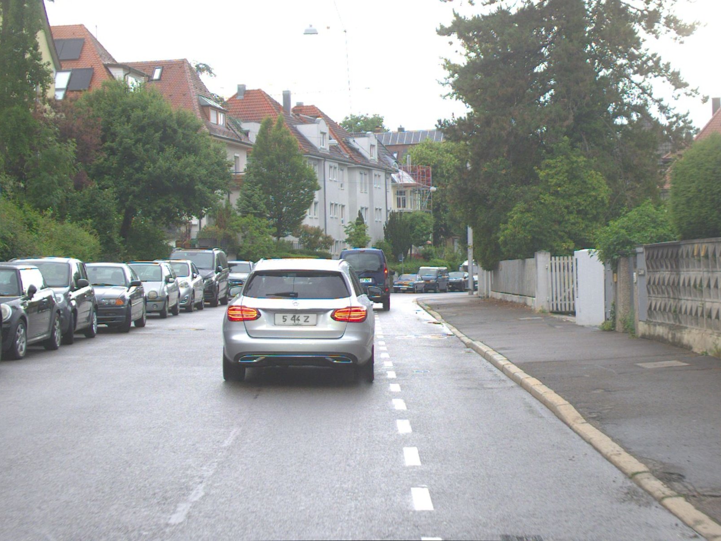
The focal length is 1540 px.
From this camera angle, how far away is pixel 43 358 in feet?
73.7

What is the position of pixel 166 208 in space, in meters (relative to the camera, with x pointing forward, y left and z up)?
(63.45, 7.95, 2.52)

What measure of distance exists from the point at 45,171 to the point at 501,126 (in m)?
17.8

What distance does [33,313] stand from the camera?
22656 mm

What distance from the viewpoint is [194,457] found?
38.2 feet

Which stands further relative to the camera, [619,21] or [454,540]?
[619,21]

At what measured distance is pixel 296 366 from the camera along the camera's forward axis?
16948mm

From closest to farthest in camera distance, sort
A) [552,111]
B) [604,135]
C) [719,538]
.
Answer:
[719,538], [552,111], [604,135]

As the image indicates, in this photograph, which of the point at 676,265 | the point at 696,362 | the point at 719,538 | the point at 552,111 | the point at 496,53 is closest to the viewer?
the point at 719,538

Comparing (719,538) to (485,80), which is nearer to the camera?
(719,538)

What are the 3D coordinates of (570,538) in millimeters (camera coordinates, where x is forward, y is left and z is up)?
(8369, -1138, -1445)

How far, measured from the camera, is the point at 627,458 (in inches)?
447

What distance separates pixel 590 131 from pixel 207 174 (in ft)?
73.6

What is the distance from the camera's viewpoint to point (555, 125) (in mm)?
42058

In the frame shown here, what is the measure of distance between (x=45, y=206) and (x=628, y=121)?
1834 cm

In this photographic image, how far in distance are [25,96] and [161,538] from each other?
150ft

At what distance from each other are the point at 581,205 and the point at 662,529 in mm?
33979

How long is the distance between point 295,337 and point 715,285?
5867 mm

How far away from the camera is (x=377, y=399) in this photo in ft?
54.1

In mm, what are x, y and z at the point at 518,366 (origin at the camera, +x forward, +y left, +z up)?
(19920, -2040, -1236)

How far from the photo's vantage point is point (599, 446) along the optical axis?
40.6ft

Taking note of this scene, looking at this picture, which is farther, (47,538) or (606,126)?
(606,126)

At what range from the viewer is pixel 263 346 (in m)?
16.8
